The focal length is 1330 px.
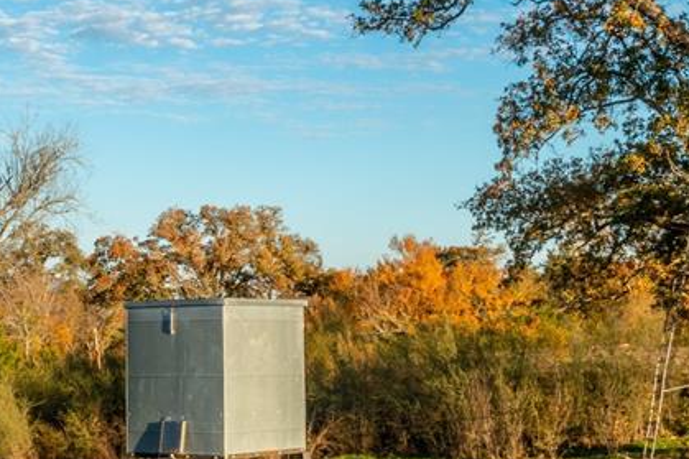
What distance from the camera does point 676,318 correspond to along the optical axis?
18.1 meters

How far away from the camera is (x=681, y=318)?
717 inches

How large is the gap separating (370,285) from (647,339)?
69.6 ft

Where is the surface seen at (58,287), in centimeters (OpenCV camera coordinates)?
(-981, 199, 4563)

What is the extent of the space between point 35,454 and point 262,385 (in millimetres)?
15355

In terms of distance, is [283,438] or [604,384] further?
[604,384]

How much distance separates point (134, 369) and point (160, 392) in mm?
235

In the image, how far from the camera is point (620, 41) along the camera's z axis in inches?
699

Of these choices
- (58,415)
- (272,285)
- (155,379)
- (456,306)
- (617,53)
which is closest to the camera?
(155,379)

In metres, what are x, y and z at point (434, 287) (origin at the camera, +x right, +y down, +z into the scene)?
(2.85, 1.82, 41.79)

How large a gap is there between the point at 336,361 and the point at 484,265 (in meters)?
15.5

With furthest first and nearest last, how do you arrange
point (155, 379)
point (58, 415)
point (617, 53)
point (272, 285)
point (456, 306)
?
point (272, 285), point (456, 306), point (58, 415), point (617, 53), point (155, 379)

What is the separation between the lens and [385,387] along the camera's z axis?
22.4m

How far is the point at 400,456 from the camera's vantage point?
21.5 m

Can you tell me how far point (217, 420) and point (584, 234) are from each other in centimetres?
1174

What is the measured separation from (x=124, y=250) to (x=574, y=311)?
2973 centimetres

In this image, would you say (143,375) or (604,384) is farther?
(604,384)

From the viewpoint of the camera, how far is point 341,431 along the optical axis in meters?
22.4

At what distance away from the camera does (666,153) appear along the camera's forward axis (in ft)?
57.6

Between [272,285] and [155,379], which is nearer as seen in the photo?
[155,379]

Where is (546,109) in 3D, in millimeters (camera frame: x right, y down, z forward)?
(2733, -1617, 17992)

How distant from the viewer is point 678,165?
58.7 ft

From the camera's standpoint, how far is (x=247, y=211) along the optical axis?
154 feet
